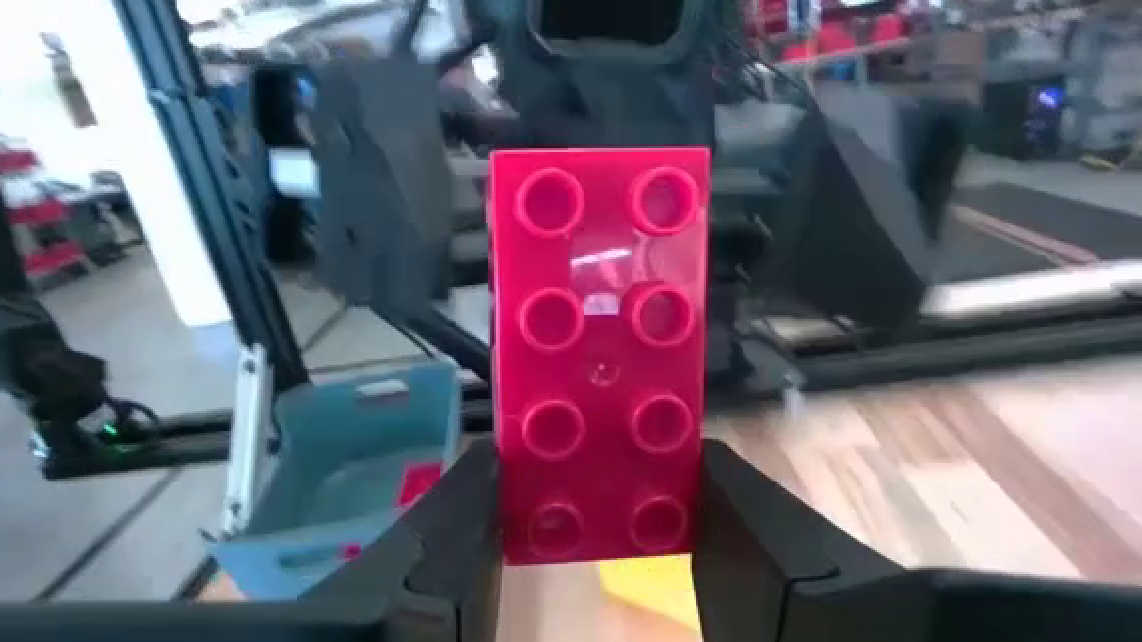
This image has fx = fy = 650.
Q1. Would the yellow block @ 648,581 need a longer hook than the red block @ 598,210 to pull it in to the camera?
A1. Yes.

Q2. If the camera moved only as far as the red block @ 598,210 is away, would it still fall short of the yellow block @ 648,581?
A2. Yes.

